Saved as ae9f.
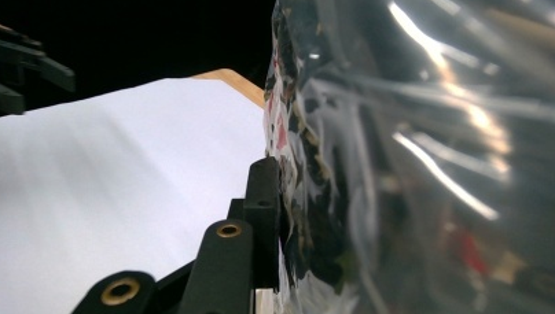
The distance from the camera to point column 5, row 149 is 46.7 cm.
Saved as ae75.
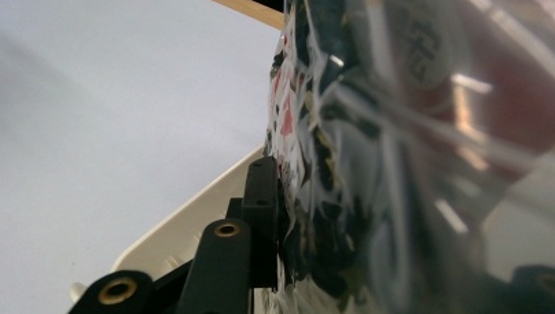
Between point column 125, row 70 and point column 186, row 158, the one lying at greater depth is point column 125, row 70.
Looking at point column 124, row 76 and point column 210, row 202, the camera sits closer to point column 210, row 202.
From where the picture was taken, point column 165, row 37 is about 41.9 cm away.
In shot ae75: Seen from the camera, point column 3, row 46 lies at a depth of 39.4 cm.
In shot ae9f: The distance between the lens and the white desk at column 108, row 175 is 44.9 cm.
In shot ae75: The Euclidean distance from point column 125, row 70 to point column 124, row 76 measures 1.1 cm.
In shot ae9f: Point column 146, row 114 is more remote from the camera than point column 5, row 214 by 20.0 cm.
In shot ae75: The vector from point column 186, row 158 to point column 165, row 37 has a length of 22.9 cm.
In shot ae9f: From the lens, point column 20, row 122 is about 51.6 cm away.
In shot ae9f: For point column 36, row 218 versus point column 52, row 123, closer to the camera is point column 36, row 218.
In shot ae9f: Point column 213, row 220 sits 40.5 cm from the camera.
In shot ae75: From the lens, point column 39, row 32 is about 41.8 cm away.
